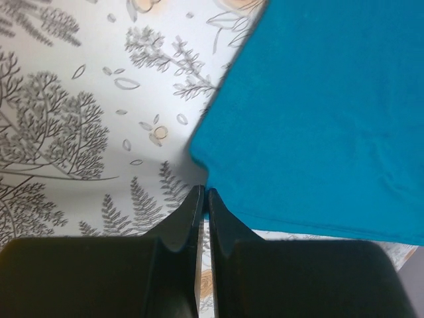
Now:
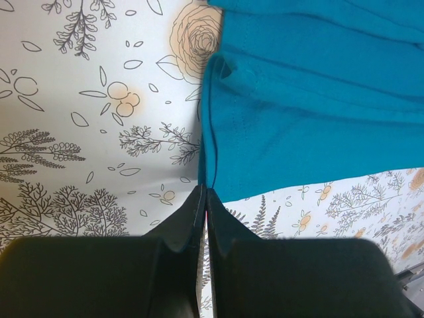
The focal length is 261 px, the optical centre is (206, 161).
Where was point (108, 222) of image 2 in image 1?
[83, 142]
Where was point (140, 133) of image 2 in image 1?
[151, 40]
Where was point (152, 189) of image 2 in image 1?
[145, 116]
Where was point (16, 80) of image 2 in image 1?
out of view
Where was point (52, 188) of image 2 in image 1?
[28, 68]
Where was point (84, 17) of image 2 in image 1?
out of view
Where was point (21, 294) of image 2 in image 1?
on the gripper
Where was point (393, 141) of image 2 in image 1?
[374, 152]
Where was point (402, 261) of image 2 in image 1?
hidden
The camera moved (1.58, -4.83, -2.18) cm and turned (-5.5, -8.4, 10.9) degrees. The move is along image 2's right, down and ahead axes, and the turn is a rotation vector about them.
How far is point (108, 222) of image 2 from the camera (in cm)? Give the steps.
Match in image 1: (83, 142)
Lens distortion: small
With the camera's turn undone = (83, 142) rotated by (5.5, 8.4, -10.9) degrees = (123, 138)
Shift in y = 138 - 222 = -84 px
Pixels from centre = 138 - 161 = -23 px
Depth = (focal length * move down - pixels from centre * move ahead) / shift = (261 * (-4.83) - (-23) * (-2.18)) / (-84) = (-1260.63 - 50.14) / (-84) = -1310.77 / (-84) = 15.6 cm
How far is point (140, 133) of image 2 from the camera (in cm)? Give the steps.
Match in image 1: (151, 40)
Lens distortion: small
With the camera's turn undone = (151, 40) rotated by (5.5, 8.4, -10.9) degrees = (164, 21)
Shift in y = 21 - 133 = -112 px
Pixels from centre = 21 - 161 = -140 px
Depth = (focal length * move down - pixels from centre * move ahead) / shift = (261 * (-4.83) - (-140) * (-2.18)) / (-112) = (-1260.63 - 305.2) / (-112) = -1565.83 / (-112) = 14.0 cm
